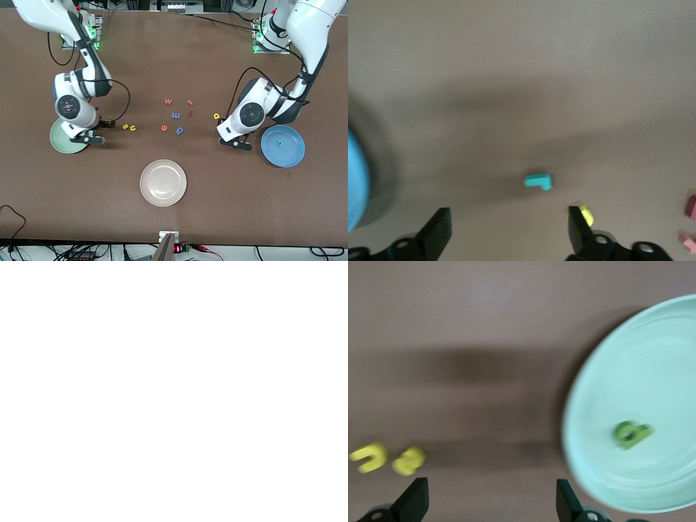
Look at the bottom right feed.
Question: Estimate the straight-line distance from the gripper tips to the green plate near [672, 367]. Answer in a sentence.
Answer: The gap from the gripper tips to the green plate near [672, 367] is around 18.5 cm.

